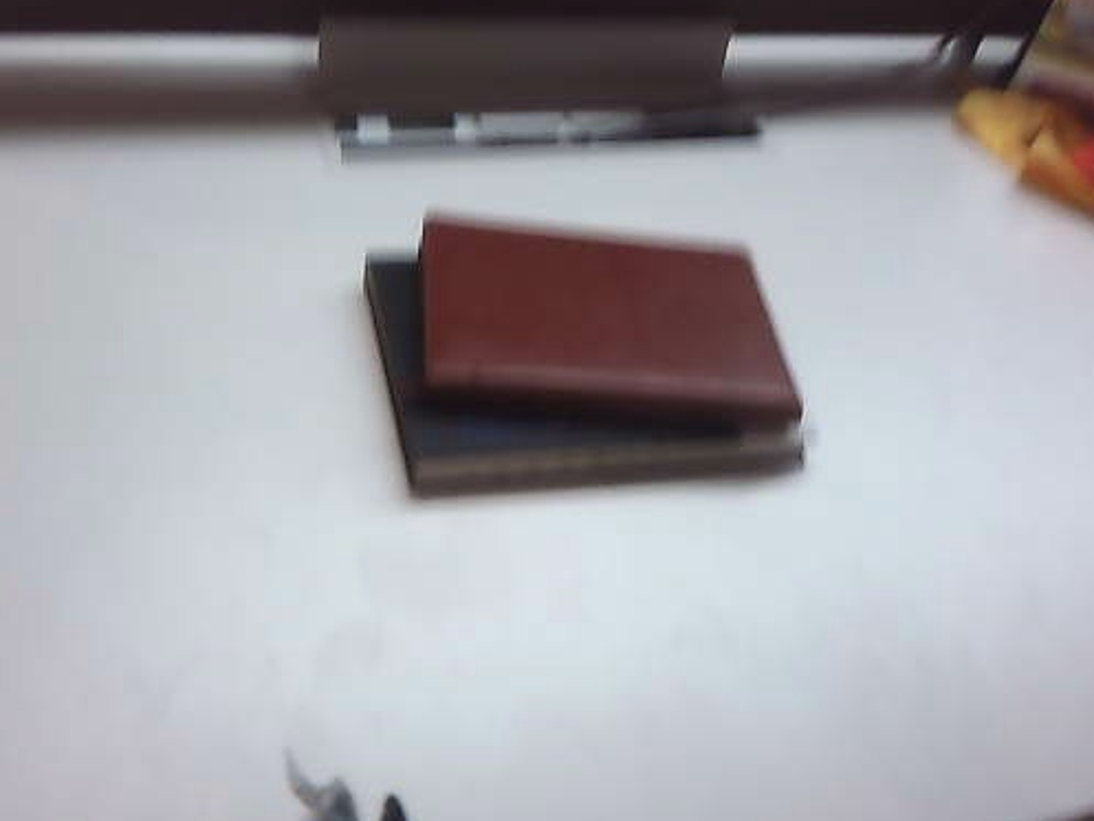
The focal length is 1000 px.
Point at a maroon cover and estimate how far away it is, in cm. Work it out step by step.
Pixel: (540, 318)
Endpoints: (424, 304), (775, 339)
Size in pixels = √((775 − 424)² + (339 − 304)²) = 353 px
Actual size ≈ 21.4 cm
Depth = focal length × actual size ÷ size in pixels = 1000 × 21.4 ÷ 353 = 60.6 cm
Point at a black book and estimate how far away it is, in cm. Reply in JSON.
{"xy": [456, 445], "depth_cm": 54.1}
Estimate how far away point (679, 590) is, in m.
0.525
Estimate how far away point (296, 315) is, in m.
0.627
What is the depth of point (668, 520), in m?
0.557
